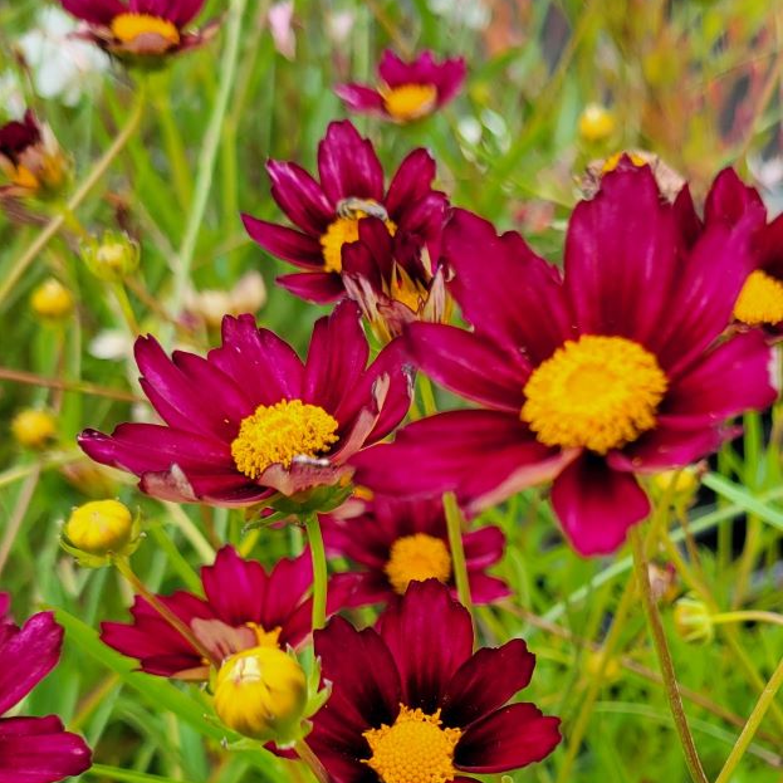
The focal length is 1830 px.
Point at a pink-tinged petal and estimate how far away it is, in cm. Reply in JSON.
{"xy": [622, 257], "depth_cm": 16.3}
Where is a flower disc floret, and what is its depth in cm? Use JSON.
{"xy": [595, 394], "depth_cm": 15.6}
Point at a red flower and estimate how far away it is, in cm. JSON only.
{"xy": [583, 363], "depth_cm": 16.0}
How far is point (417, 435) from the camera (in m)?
0.15
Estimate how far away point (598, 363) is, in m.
0.16
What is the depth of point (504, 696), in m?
0.17
